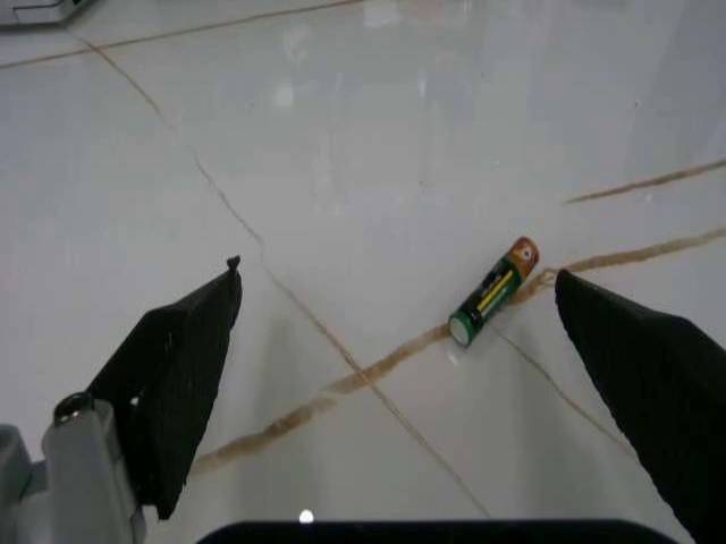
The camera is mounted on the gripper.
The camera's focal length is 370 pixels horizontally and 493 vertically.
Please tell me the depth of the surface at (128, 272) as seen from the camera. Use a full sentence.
The distance from the camera to the surface at (128, 272) is 14.7cm.
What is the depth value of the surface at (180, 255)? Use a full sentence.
The distance from the camera to the surface at (180, 255) is 15.1cm.
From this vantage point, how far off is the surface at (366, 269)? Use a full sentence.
The distance between the lens and the surface at (366, 269) is 14.2cm.
